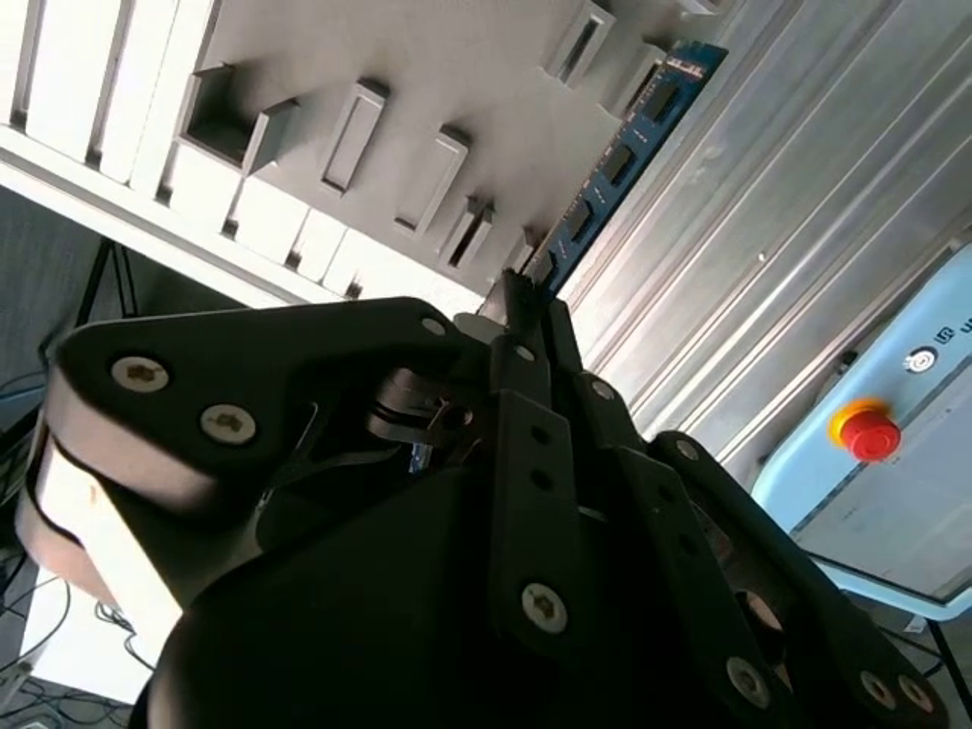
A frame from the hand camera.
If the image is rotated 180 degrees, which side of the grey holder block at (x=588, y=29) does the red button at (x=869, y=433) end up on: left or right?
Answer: Left
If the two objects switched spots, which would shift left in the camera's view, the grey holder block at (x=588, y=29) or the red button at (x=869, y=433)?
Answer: The red button
